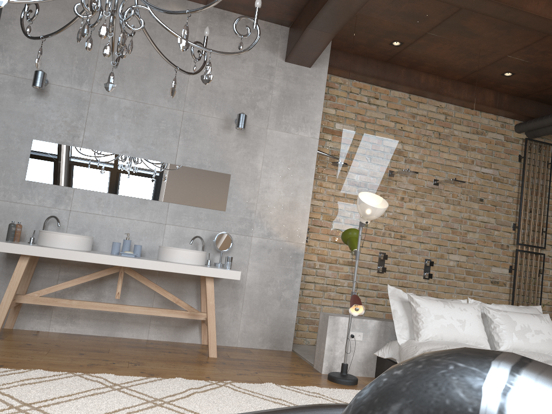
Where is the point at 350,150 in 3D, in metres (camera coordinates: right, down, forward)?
(0.70, -0.53, 4.51)

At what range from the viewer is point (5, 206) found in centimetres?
425

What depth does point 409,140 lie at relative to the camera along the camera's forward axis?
15.4 feet

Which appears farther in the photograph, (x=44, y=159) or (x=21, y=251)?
(x=44, y=159)

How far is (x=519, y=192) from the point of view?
5012 millimetres

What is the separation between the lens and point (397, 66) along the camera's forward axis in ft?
15.4

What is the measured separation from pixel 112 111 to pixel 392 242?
294cm

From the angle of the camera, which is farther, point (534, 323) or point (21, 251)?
point (534, 323)

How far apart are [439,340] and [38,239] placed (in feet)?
11.3

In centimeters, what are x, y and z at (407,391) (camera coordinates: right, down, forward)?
(11, 15, 40)

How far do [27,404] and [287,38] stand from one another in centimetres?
408

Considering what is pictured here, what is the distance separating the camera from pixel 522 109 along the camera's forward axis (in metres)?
5.09

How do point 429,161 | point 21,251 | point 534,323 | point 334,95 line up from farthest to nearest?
point 334,95 → point 429,161 → point 534,323 → point 21,251

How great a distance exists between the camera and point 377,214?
153 inches

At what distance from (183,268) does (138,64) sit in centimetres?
206

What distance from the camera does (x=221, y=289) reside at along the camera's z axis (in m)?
4.73

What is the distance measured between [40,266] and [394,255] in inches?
129

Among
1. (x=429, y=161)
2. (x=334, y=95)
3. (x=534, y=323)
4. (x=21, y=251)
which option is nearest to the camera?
(x=21, y=251)

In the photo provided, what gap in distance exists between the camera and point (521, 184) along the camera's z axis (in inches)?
198

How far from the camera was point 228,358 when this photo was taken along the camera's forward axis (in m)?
4.18

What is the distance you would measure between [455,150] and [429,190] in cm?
52

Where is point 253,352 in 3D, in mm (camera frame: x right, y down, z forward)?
(-219, 1392, 4564)

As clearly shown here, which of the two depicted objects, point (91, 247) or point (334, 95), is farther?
point (334, 95)
